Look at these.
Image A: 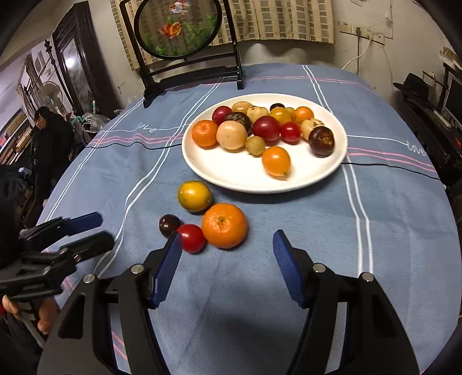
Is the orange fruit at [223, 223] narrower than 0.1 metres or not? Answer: yep
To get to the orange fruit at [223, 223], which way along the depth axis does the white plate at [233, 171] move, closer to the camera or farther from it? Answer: closer
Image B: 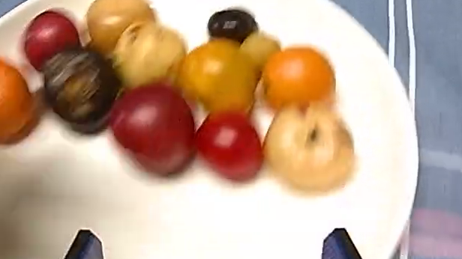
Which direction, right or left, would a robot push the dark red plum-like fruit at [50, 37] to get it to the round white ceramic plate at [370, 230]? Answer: right
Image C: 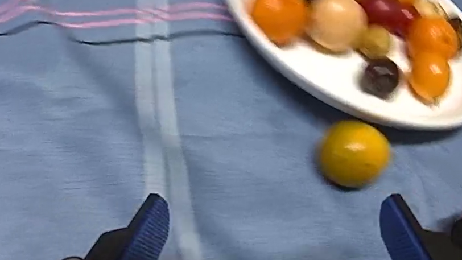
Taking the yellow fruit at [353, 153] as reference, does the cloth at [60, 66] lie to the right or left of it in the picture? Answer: left
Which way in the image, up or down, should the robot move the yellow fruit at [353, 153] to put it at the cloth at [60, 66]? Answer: up
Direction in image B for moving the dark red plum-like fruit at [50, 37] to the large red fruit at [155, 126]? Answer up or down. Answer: down
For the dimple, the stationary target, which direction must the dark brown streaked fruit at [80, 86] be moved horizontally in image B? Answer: right
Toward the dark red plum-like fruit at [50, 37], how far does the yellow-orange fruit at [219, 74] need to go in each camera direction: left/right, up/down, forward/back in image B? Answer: left 0.094 metres, up 0.024 metres and forward 0.017 metres
